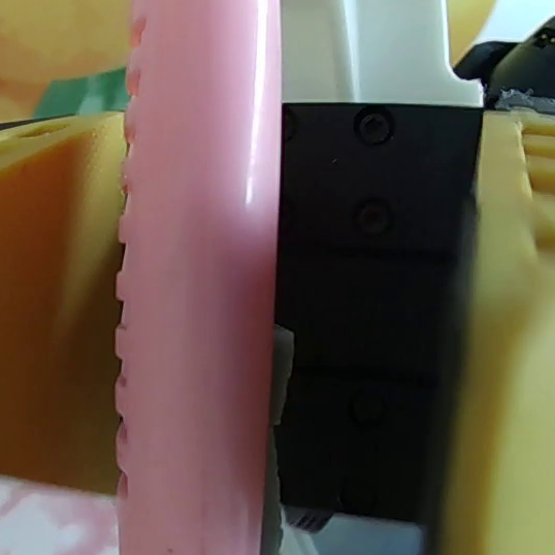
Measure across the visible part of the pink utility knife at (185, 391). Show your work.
Real span ≈ 1.3 cm
Opposite edges: (116, 390), (272, 394)
Span in the image = √((272 − 116)² + (394 − 390)²) = 156 px
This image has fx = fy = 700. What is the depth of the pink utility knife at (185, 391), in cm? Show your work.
Depth = focal length × real span ÷ span in the image = 700 × 1.3 ÷ 156 = 5.8 cm
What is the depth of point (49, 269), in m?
0.081
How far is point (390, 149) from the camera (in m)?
0.103
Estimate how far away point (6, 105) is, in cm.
40.1
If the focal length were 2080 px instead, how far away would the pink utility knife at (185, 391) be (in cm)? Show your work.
Depth = focal length × real span ÷ span in the image = 2080 × 1.3 ÷ 156 = 17.3 cm
